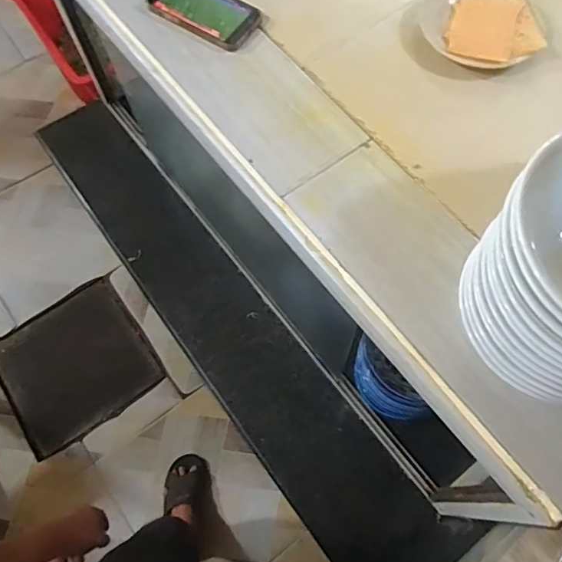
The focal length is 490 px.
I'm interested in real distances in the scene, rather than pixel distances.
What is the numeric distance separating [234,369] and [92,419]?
0.710 meters

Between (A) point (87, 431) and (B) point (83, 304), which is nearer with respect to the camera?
(A) point (87, 431)

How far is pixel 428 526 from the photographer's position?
808 mm

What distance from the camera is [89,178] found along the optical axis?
1168 mm

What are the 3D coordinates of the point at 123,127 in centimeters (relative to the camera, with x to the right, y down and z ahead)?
(-34.1, -33.2, 111.5)

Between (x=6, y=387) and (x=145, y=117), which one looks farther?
(x=6, y=387)

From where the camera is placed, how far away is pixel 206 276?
1.023 m

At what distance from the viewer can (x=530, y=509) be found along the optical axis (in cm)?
48.1

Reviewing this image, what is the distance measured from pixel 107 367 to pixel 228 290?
69.3 centimetres

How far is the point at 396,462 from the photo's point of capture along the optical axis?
85.9 cm

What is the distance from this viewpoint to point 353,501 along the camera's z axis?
33.52 inches

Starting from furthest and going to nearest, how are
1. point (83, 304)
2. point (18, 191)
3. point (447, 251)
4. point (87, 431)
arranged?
point (18, 191) > point (83, 304) > point (87, 431) > point (447, 251)

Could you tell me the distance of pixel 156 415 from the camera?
143.1 cm

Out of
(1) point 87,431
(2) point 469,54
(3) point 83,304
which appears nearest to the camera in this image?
(2) point 469,54

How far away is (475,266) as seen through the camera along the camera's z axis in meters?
0.459

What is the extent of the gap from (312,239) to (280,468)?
474 mm

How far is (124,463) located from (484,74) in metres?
1.281

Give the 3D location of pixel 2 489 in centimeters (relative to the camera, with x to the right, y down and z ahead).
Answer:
(-76.1, 57.2, 136.4)

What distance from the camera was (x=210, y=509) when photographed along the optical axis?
1.296 metres

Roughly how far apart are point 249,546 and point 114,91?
1.139 meters

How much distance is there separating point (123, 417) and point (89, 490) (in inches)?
8.26

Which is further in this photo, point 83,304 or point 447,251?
point 83,304

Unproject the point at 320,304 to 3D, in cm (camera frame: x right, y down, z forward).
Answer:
(7.4, 4.4, 92.0)
